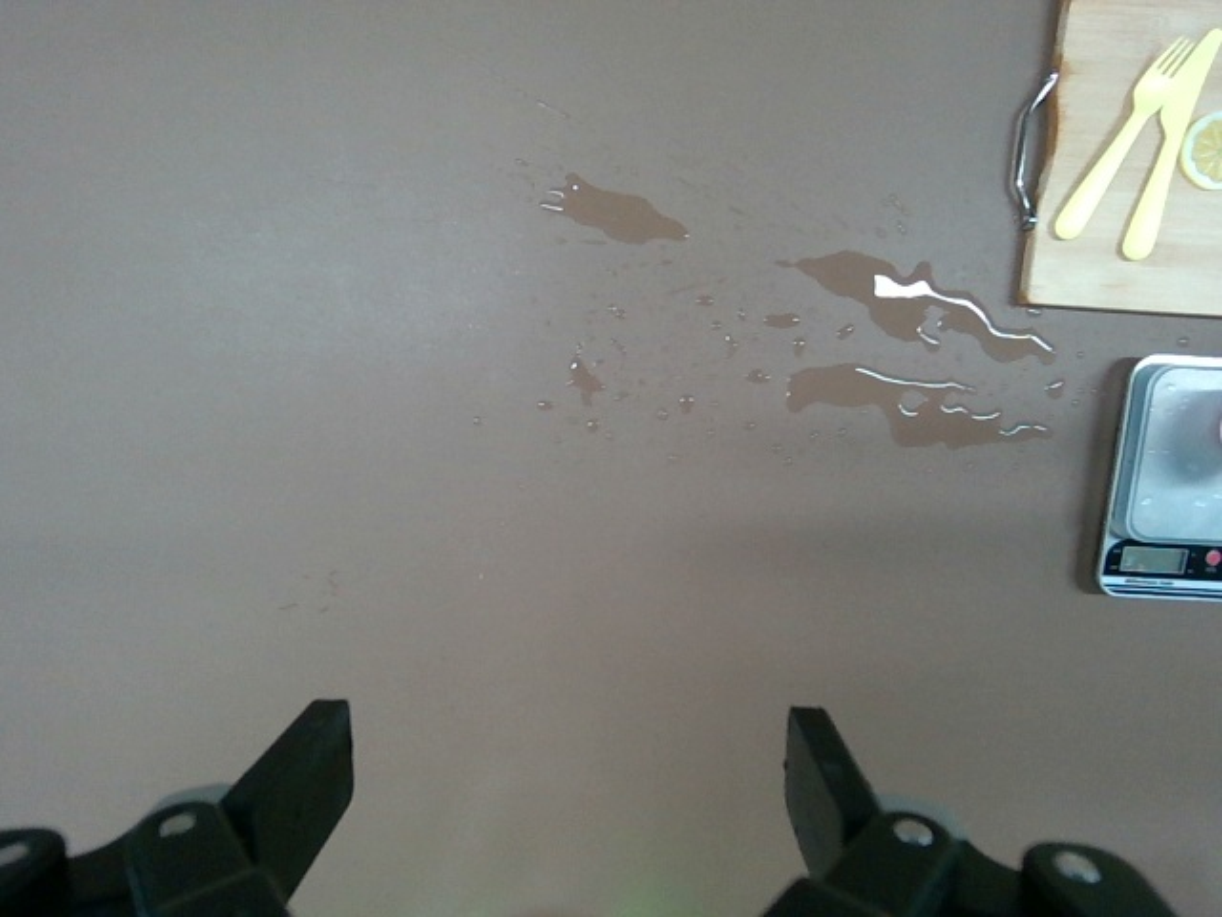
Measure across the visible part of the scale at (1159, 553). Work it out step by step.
Actual size: about 20.3 cm
Opposite edges: (1159, 356), (1159, 597)
Size in the image = 597 - 356 = 241 px
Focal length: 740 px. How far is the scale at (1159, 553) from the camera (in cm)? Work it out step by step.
Depth = focal length * actual size / size in the image = 740 * 20.3 / 241 = 62.3 cm
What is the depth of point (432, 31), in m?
0.56
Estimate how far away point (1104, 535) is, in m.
0.61
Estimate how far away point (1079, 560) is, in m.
0.64
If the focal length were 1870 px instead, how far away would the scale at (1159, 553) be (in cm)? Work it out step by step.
Depth = focal length * actual size / size in the image = 1870 * 20.3 / 241 = 157.5 cm
